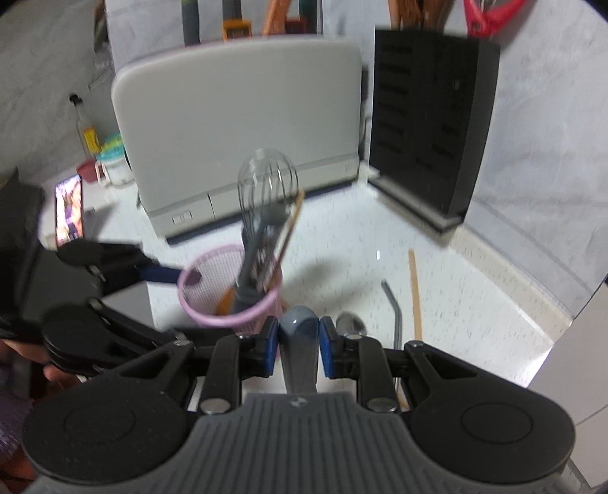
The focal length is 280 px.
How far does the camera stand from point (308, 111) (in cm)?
38.7

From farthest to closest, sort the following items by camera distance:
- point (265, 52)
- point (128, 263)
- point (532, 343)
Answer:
point (265, 52) → point (532, 343) → point (128, 263)

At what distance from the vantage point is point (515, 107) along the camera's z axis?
0.21m

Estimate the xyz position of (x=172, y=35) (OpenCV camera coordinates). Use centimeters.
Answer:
(-20.7, -36.1, 32.3)

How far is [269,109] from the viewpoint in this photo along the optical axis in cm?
35.7

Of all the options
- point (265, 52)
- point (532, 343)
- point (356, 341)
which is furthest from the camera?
point (265, 52)

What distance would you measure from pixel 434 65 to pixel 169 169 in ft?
1.16

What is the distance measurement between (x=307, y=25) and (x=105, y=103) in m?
0.68

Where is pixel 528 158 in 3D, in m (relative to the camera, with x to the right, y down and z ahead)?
(0.255, -0.108, 0.225)

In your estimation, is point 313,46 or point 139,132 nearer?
point 139,132

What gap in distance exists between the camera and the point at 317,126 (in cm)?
41.2

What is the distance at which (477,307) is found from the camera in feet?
0.97

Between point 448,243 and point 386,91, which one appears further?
point 448,243

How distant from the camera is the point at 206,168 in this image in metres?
0.37

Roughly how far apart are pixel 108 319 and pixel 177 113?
10.59 inches

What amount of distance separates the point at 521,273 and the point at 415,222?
0.621 ft

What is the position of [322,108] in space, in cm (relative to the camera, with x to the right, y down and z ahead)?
(3.6, -22.7, 39.4)

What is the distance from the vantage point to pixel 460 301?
1.009 ft

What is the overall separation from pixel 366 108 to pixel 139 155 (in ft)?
1.20

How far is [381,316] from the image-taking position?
302 millimetres

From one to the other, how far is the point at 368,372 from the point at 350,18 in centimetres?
53.1

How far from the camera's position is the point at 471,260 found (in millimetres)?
345

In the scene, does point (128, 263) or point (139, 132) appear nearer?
point (128, 263)
